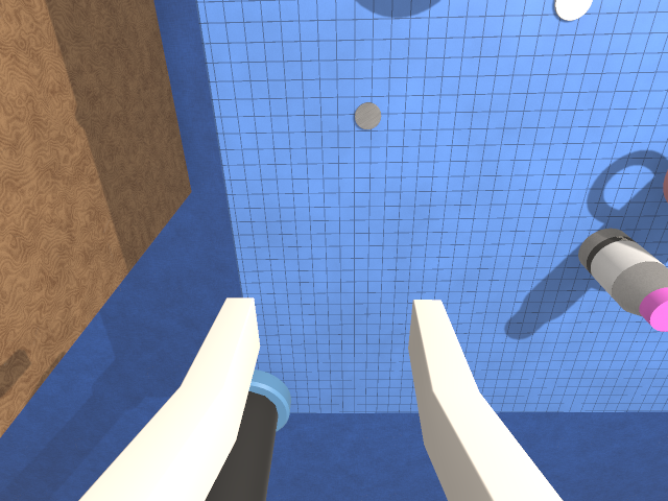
Distance (the bottle at (628, 275), the coin at (367, 116)) = 23.2 cm
the surface at (343, 361) range from camera = 46.3 cm
the bottle at (628, 275) vs the surface at (662, 453) nearer camera = the bottle at (628, 275)
farther item, the surface at (92, 98) vs the coin at (367, 116) = the surface at (92, 98)
shallower of the surface at (585, 72) and the surface at (497, 317) = the surface at (585, 72)
distance from camera to the surface at (267, 326) = 44.0 cm
the surface at (520, 301) depth (from camera) = 42.0 cm
